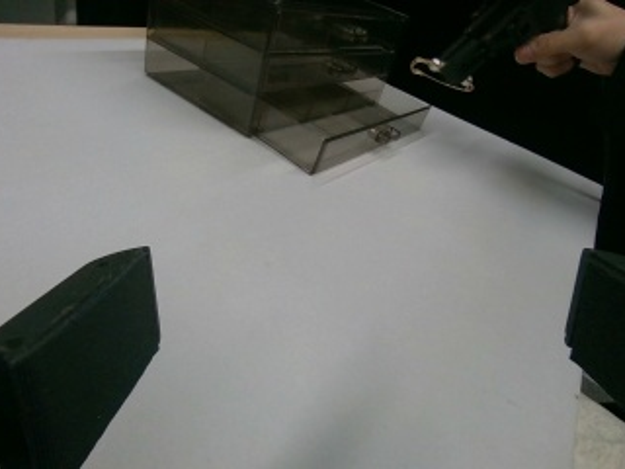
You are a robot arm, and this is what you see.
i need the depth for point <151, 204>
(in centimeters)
24.8 centimeters.
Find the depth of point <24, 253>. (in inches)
7.7 inches.
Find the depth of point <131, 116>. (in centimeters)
32.1 centimeters.
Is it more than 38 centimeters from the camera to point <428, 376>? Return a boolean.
False
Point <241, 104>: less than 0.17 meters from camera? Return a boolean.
False
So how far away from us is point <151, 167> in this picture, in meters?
0.277 meters.
